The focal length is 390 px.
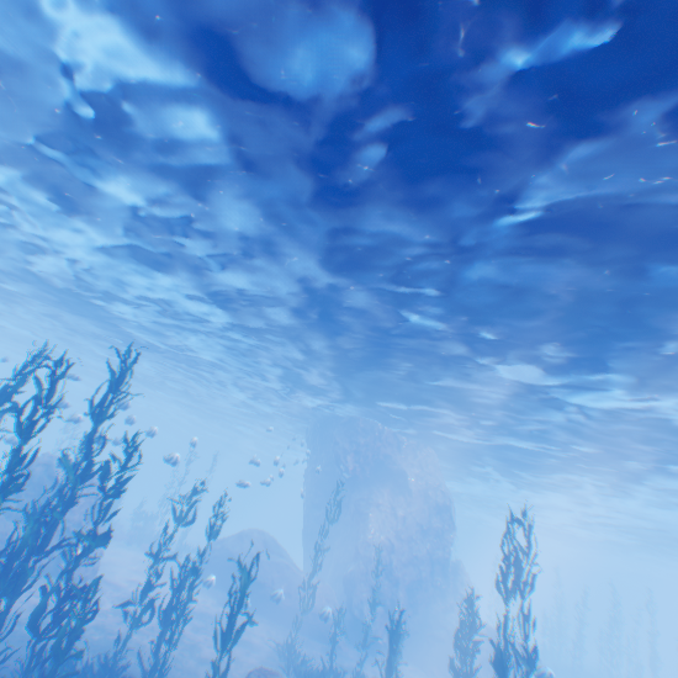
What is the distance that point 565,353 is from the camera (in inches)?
534

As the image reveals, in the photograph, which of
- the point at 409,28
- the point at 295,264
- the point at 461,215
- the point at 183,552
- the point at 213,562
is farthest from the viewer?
the point at 183,552

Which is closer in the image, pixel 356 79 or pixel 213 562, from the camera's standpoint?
pixel 356 79

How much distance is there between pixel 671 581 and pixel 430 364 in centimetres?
7694

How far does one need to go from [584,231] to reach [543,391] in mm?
9477

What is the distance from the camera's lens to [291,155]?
8935 mm

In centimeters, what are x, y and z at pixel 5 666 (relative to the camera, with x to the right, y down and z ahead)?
(-873, 852, 1014)

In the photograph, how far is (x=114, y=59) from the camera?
779cm

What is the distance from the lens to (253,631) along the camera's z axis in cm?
1945

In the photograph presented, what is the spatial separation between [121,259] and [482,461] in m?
27.3

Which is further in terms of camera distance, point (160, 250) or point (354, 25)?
point (160, 250)

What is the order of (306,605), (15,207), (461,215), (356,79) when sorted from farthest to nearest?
(306,605) → (15,207) → (461,215) → (356,79)

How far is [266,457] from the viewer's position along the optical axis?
249ft

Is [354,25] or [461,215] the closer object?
[354,25]

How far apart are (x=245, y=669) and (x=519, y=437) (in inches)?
670

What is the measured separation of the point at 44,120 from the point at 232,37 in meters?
6.62

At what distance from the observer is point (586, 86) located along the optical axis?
6293mm

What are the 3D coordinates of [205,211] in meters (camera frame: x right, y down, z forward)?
(-4.09, -3.89, 11.64)

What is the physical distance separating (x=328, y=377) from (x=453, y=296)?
1165cm

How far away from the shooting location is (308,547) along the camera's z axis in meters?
30.7

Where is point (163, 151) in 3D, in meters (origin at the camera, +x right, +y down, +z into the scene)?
(-4.57, -4.88, 9.81)

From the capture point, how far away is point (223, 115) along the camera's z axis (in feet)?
27.5

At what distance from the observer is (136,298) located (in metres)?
19.7
